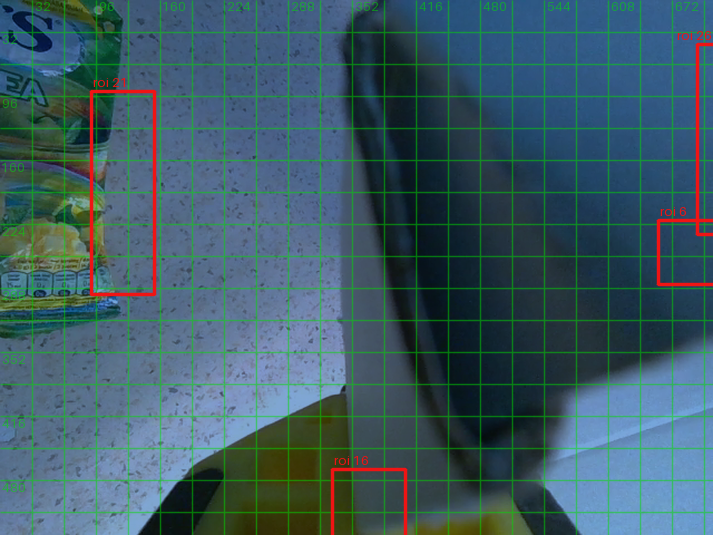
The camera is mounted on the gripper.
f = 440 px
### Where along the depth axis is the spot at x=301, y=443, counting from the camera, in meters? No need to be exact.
Its depth is about 0.07 meters.

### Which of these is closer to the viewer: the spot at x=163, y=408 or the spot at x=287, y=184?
That would be the spot at x=163, y=408.

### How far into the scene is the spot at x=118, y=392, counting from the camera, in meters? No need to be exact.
Somewhere near 0.22 meters.

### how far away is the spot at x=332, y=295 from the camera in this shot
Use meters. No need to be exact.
That's 0.32 meters.

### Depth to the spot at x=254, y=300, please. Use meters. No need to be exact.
Roughly 0.28 meters from the viewpoint.

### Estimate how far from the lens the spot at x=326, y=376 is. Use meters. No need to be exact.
About 0.31 meters.

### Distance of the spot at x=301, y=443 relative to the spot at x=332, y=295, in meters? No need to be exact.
~0.25 meters

